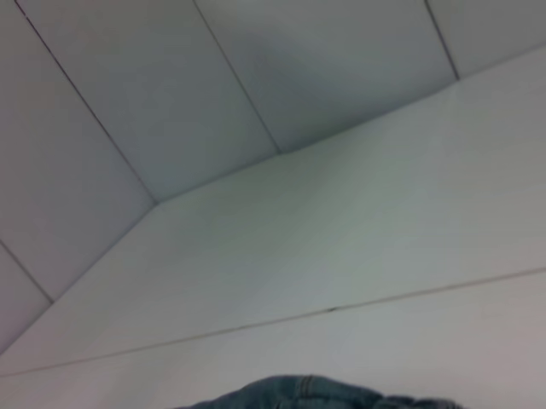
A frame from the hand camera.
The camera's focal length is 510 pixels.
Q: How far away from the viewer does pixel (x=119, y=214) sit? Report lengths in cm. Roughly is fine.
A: About 119 cm from the camera.
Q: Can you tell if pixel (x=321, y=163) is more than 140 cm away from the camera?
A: No.
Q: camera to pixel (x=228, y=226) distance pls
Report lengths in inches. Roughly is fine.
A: That's 35 in.
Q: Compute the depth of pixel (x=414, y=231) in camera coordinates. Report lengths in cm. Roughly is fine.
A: Its depth is about 55 cm.
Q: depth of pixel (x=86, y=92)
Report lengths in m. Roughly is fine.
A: Roughly 1.16 m from the viewpoint.
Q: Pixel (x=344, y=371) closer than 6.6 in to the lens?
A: No.
